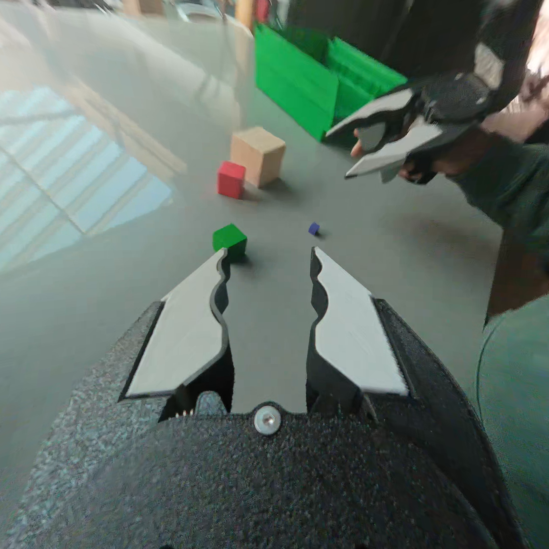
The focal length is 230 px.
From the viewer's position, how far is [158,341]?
0.07 m

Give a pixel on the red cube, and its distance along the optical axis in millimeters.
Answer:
(230, 179), 281 millimeters

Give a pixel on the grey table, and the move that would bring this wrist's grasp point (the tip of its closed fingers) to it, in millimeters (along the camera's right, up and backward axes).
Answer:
(386, 267), offset (141, -6, -138)

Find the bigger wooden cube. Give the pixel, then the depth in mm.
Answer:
(257, 155), 292 mm

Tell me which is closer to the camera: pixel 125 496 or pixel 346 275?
pixel 125 496

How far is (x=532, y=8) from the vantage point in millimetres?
177

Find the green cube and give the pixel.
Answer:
(229, 242)

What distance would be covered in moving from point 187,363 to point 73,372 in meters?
0.15

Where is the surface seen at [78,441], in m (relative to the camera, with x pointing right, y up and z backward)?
(-0.044, -0.038, -0.052)

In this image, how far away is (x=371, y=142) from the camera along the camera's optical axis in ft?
1.04

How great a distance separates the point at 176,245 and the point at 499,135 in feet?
1.33

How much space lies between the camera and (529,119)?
3.94m

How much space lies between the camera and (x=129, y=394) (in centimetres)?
6.1

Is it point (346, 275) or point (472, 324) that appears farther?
point (472, 324)

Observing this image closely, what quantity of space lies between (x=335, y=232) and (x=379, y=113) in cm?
15.0

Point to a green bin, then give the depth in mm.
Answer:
[294, 86], 446 mm

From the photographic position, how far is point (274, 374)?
0.19 metres

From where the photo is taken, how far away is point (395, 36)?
2.00 m

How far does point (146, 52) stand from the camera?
1.706 ft

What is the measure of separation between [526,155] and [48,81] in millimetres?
682

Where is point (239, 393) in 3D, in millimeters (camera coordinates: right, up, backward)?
(-27, -90, -175)

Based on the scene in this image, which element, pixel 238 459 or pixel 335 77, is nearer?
pixel 238 459

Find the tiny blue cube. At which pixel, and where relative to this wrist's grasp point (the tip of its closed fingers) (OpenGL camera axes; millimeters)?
(313,228), offset (49, 43, -135)
